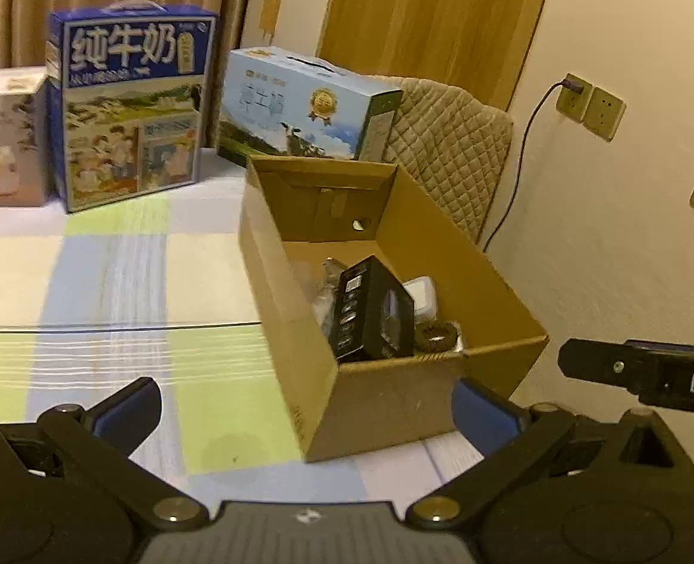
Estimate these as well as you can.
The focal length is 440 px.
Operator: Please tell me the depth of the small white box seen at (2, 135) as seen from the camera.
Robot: 43.3 centimeters
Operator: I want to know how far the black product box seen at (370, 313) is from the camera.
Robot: 39.3 centimeters
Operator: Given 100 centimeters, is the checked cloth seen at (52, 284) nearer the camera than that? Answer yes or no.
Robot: Yes
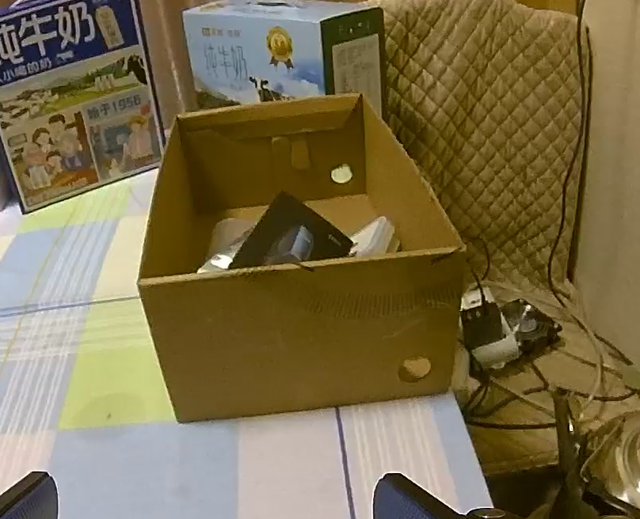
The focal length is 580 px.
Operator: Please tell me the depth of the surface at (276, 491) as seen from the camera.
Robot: 37.0 centimeters
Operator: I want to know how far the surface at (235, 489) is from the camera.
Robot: 37.1 centimeters
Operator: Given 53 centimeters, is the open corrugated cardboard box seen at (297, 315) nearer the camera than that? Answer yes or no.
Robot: Yes
